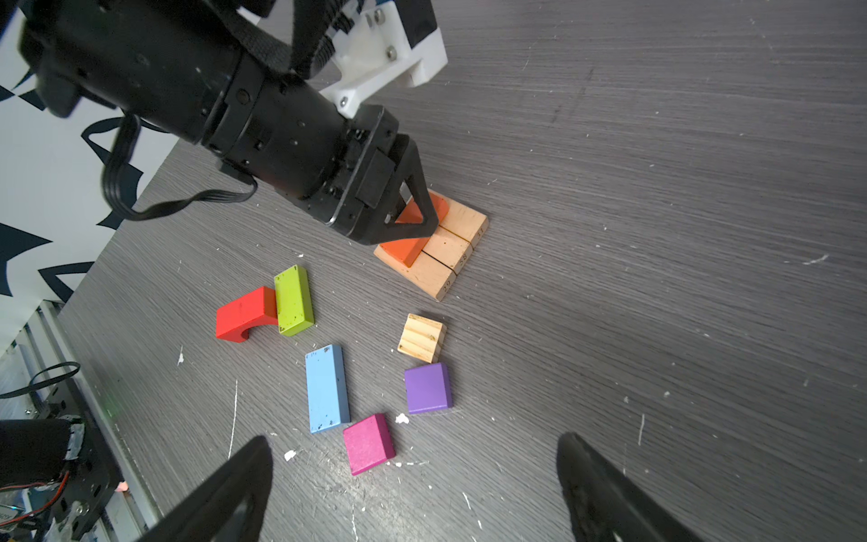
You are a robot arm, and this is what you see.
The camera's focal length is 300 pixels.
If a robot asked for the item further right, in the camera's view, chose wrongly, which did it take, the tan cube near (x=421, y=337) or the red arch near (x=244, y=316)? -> the red arch
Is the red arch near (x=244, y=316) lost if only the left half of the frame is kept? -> no
